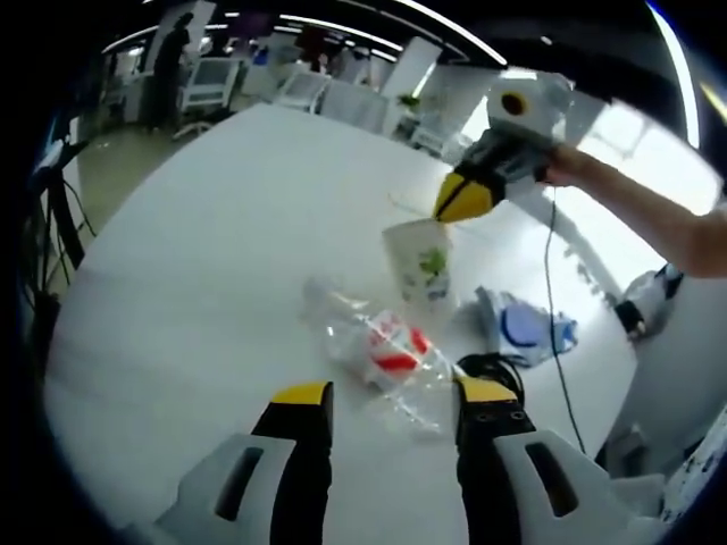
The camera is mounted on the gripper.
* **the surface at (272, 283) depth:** 218mm
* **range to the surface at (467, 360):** 258mm
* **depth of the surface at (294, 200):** 322mm
